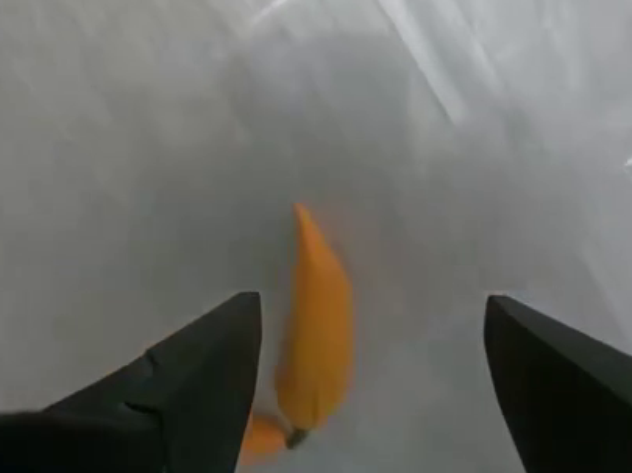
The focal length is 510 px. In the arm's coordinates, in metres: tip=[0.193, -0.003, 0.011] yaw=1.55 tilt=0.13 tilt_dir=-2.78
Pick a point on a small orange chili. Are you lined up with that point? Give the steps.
Small orange chili: pixel (316, 323)
Going straight down, the gripper lands at: (375, 282)
Error right in the image ≈ -0.015 m
Error up in the image ≈ -0.006 m
Image right, in the arm's axes = (cos(yaw), sin(yaw)) = (cos(1.55), sin(1.55)) = (0.021, 1.000)
Image up, in the arm's axes = (-sin(yaw), cos(yaw)) = (-1.000, 0.021)
Move = error right × image right + error up × image up = -0.015 × (0.021, 1.000) + (-0.006) × (-1.000, 0.021) = (0.006, -0.015) m
New position = tip + move = (0.193, -0.003) + (0.006, -0.015) = (0.199, -0.018) m
Distance to move = √(0.006² + (-0.015)²) = 0.016 m
Lined up (within 0.02 m)? 0.016 < 0.02, so yes
